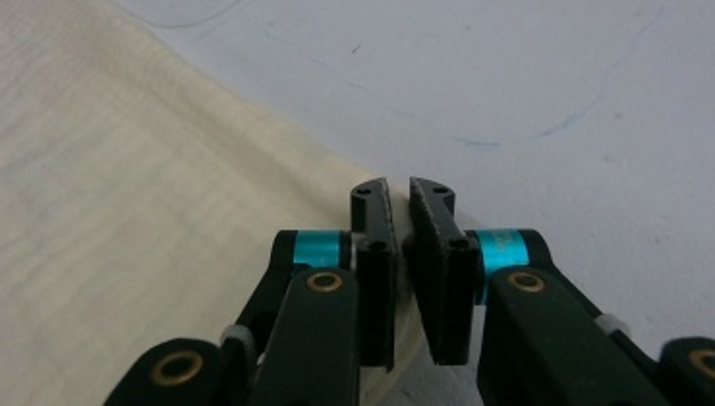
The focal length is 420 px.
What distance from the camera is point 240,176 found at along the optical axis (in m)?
0.118

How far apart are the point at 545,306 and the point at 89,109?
0.163 meters

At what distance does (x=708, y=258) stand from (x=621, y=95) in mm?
52

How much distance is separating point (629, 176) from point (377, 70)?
83 mm

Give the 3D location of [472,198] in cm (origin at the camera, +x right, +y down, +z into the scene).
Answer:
(3.2, -0.1, 11.7)

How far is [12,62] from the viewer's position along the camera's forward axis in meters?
0.171

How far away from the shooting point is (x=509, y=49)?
0.461ft

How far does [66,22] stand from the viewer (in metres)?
0.180

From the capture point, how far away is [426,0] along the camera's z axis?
0.157 metres

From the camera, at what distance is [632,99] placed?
0.411ft

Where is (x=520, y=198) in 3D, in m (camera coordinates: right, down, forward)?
(0.045, -0.001, 0.115)

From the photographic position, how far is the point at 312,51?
15.2 centimetres

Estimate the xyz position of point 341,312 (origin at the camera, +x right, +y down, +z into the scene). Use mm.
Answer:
(-2, 16, 61)

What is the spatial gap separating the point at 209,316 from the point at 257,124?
0.184 feet

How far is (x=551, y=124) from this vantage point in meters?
0.125

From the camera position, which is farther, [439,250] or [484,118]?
[484,118]

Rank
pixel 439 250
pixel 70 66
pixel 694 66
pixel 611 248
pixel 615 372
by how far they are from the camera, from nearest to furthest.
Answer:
pixel 615 372, pixel 439 250, pixel 611 248, pixel 694 66, pixel 70 66

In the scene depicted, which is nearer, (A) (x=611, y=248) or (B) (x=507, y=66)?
(A) (x=611, y=248)

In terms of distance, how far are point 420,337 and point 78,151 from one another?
0.131 meters

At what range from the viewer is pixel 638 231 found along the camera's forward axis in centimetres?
10.7

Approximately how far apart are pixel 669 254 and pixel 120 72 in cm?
18.8

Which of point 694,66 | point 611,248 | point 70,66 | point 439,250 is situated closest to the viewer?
point 439,250

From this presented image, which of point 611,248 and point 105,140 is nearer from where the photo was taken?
point 611,248
